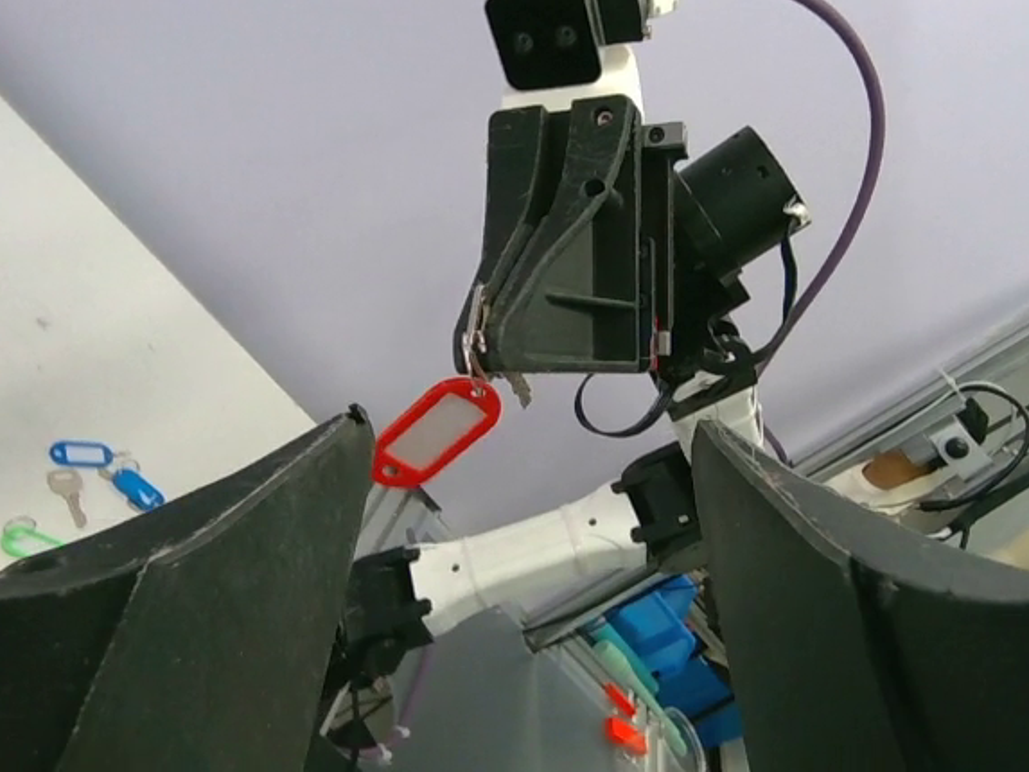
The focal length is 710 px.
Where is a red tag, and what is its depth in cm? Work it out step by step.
Location: (457, 412)
Endpoints: (411, 406), (453, 458)
Size in the image = sqrt((453 - 411)^2 + (458 - 406)^2) = 67 px
True size: about 1.9 cm
Depth = focal length * true size / size in the image = 710 * 1.9 / 67 = 20.1 cm
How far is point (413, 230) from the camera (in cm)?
80.0
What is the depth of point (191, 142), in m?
0.796
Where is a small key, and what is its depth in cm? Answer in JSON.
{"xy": [65, 483], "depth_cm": 55.5}
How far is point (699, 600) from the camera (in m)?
1.491
